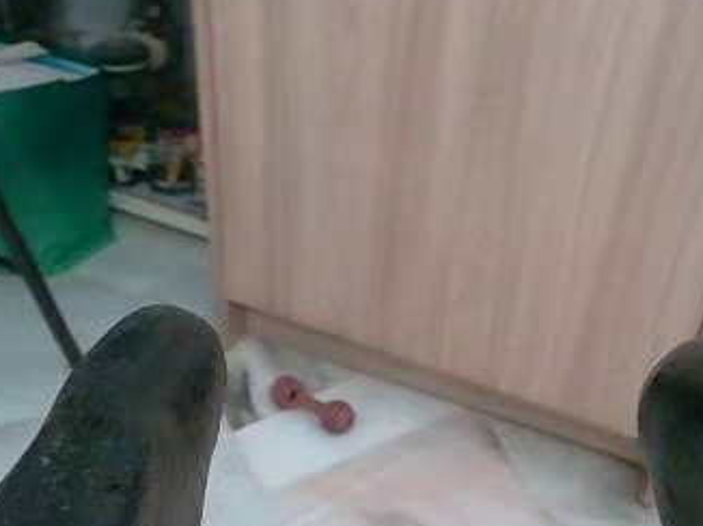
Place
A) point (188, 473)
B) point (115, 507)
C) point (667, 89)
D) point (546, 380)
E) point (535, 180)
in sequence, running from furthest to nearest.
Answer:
1. point (546, 380)
2. point (535, 180)
3. point (667, 89)
4. point (188, 473)
5. point (115, 507)

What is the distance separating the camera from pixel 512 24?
764mm

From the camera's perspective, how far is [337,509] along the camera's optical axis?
3.044 ft

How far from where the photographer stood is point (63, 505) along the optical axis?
0.06 m

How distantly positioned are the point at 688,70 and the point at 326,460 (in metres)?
0.56

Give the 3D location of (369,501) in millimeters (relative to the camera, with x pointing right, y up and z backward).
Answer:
(19, -261, -939)

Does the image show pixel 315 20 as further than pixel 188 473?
Yes

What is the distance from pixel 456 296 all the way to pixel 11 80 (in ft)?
2.28

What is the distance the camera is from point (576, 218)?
0.83 metres

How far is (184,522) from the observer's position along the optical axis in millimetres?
87

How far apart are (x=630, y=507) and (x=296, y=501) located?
375mm

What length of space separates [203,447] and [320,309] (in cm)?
93.6

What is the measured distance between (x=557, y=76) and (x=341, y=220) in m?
0.29

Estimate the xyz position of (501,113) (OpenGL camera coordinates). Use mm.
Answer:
(137, 136, -808)

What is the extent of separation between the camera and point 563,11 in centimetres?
73.9

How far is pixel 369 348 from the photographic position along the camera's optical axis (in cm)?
102.7

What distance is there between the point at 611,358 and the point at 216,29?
0.52m

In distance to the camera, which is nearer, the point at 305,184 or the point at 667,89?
the point at 667,89

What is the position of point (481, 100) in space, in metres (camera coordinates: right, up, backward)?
(0.119, 0.148, -0.811)

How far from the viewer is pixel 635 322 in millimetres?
851

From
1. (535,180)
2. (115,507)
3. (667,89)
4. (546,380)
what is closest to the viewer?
(115,507)

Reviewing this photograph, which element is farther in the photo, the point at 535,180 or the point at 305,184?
the point at 305,184

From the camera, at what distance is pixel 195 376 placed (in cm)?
9.1
